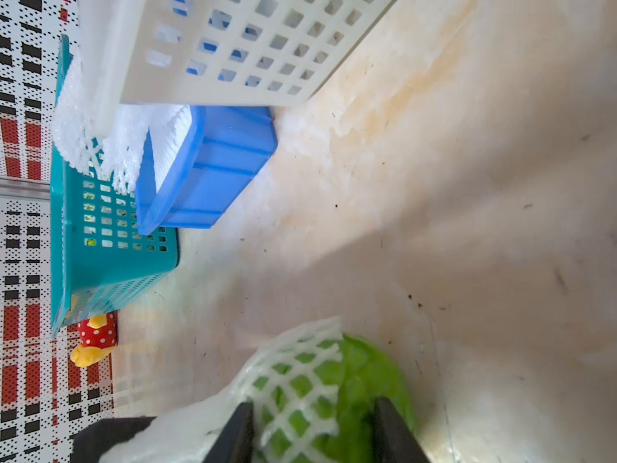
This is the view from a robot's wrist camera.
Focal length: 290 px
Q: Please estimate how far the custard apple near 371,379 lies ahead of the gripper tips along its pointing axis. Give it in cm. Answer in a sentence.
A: Measured along the approach axis, the fingertips are short of the custard apple near 371,379 by 1.0 cm.
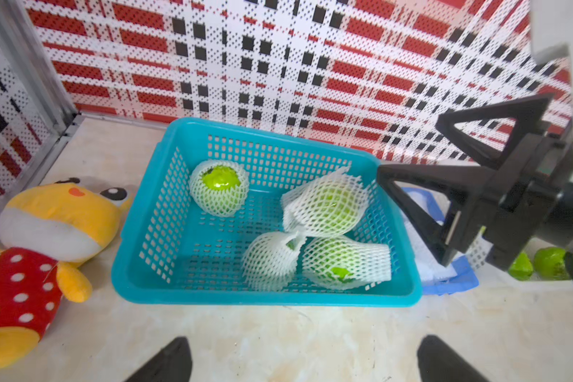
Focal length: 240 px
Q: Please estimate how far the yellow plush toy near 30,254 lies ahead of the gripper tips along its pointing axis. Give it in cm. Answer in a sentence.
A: Measured along the approach axis, the fingertips are short of the yellow plush toy near 30,254 by 14.4 cm.
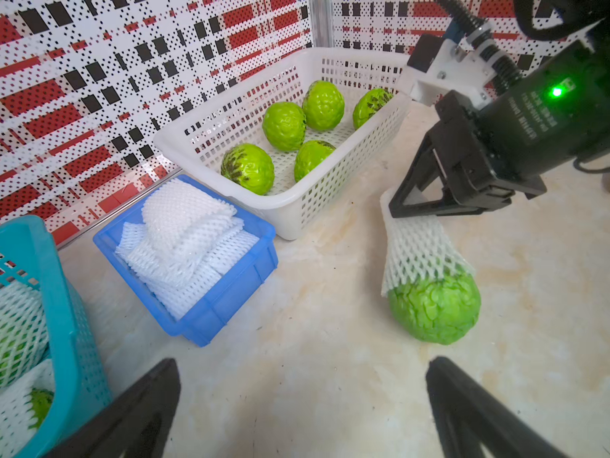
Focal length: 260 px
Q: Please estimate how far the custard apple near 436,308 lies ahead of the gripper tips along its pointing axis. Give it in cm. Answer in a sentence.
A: Measured along the approach axis, the fingertips are short of the custard apple near 436,308 by 8.9 cm.
